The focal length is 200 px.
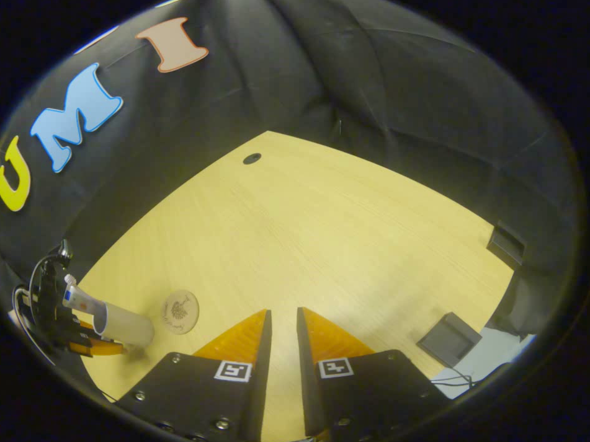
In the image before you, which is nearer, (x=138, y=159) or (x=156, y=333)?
(x=156, y=333)

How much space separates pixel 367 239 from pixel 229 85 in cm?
62.9

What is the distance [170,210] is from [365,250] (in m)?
0.522

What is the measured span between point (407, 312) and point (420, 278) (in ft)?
0.165

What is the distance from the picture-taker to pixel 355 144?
2.005 ft

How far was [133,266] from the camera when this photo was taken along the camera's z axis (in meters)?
0.382

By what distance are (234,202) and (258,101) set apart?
1.425 ft

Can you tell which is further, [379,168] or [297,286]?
[379,168]

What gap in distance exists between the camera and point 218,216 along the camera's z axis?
1.308 ft

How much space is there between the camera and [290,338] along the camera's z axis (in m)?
0.202

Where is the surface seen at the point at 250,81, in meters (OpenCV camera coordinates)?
(-0.130, -0.516, 0.483)

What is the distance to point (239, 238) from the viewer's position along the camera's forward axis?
336 mm

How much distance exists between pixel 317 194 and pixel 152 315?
41.3 cm

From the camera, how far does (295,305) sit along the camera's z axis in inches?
9.09

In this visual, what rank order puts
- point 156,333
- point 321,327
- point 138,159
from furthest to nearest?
point 138,159
point 156,333
point 321,327

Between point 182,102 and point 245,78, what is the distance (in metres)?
0.221

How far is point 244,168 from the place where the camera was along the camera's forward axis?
503mm

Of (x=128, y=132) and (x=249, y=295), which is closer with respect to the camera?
(x=249, y=295)

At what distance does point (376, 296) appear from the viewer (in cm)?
20.5

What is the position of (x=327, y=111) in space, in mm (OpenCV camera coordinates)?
(126, -447, 614)

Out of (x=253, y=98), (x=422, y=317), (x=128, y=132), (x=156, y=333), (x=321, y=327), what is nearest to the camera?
(x=321, y=327)

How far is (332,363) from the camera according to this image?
6.5cm

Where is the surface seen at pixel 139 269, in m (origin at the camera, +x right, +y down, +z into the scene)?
(-0.384, 0.135, 0.368)
